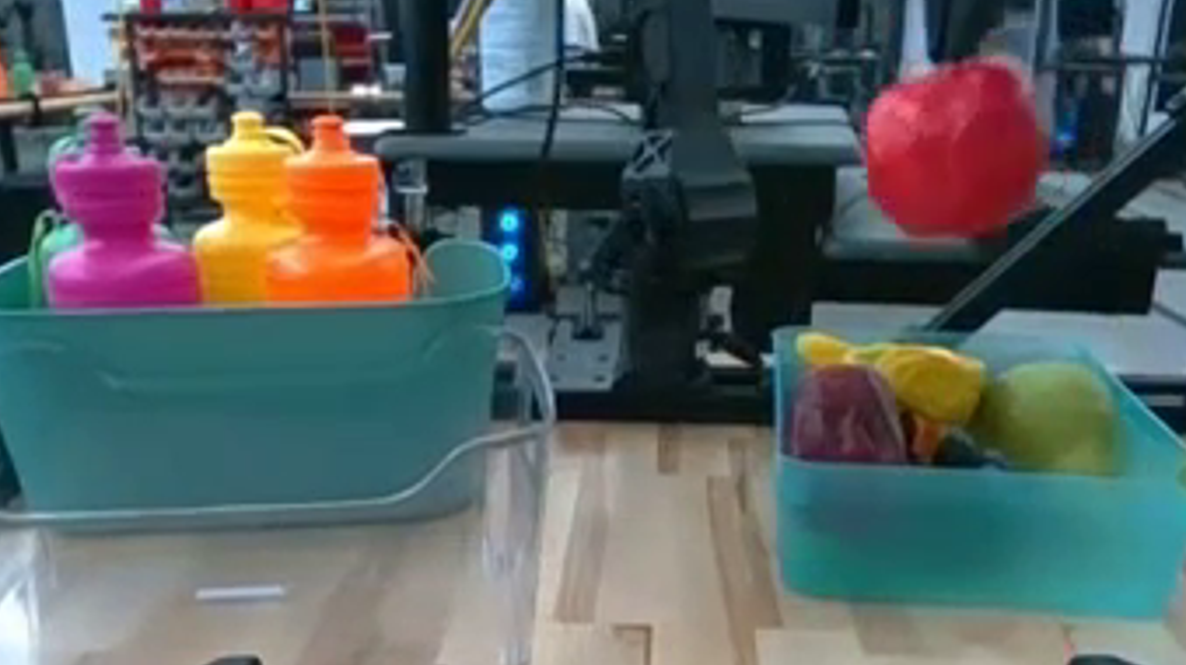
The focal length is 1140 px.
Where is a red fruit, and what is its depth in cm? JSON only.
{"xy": [953, 148], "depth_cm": 47.6}
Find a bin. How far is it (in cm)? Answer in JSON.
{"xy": [981, 547], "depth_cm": 49.5}
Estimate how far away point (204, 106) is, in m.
4.45
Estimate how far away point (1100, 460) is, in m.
0.57
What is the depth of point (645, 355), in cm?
75.2
